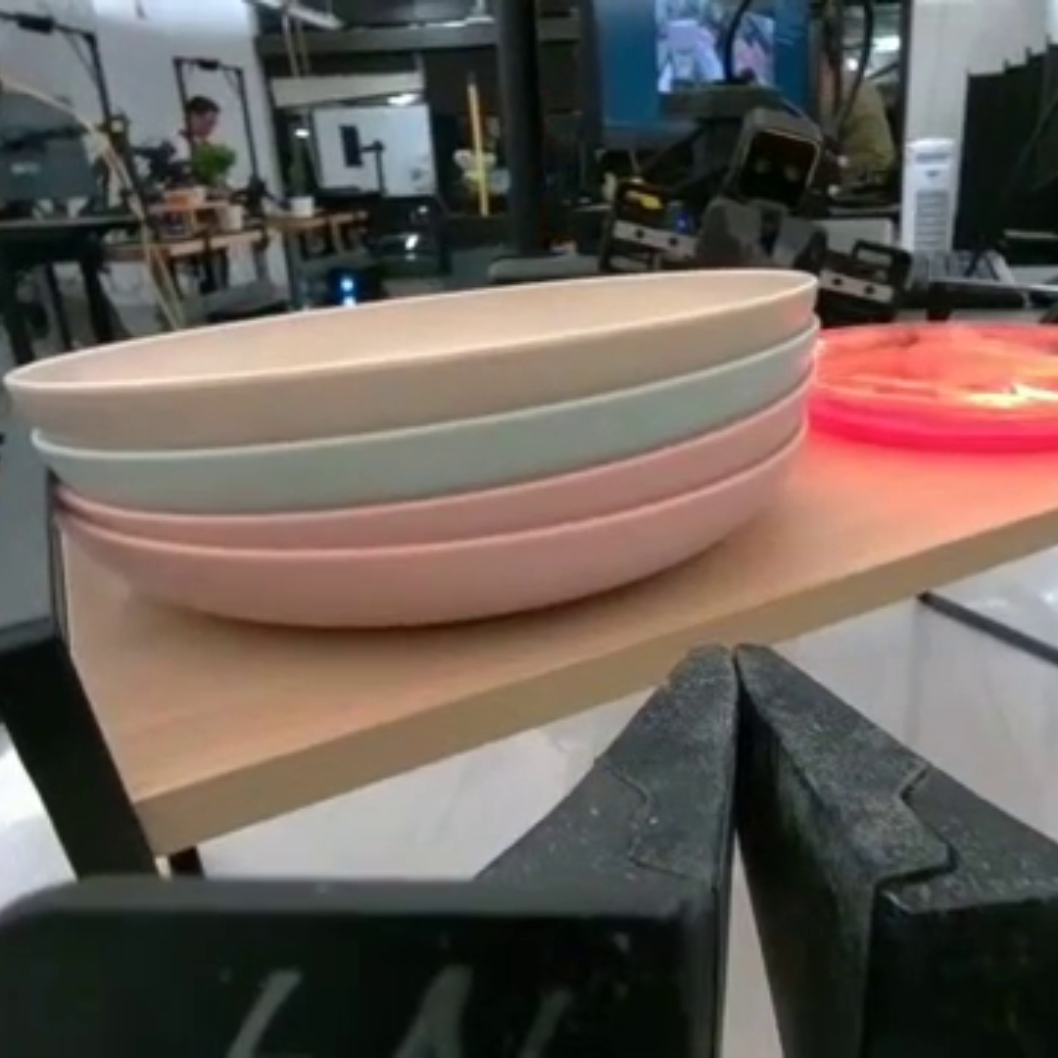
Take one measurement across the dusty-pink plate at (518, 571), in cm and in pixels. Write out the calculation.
Physical span ≈ 13.3 cm
Edge pixels: (128, 582), (754, 515)
Apparent span = √((754 - 128)² + (582 - 515)²) = 630 px
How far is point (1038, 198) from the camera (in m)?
3.58
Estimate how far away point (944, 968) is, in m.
0.05
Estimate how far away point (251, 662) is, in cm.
19.4
